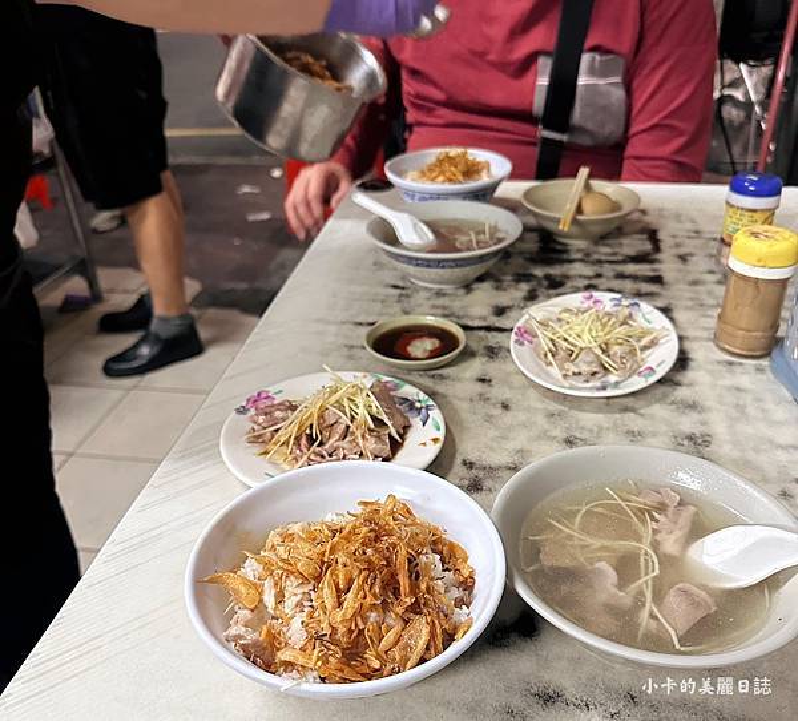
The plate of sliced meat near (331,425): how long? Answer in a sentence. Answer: The object referred to as the plate of sliced meat near (331,425) is roughly 15 centimetres long.
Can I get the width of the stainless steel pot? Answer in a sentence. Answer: The estimated width of the stainless steel pot is 14 centimetres.
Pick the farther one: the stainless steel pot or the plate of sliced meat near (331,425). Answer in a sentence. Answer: Of the stainless steel pot and the plate of sliced meat near (331,425), the one farther from the camera is the stainless steel pot.
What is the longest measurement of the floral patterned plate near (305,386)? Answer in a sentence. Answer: Along its longest axis, the floral patterned plate near (305,386) measures 15 centimetres.
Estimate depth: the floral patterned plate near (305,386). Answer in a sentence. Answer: In camera coordinates, the floral patterned plate near (305,386) has a depth of 84 centimetres.
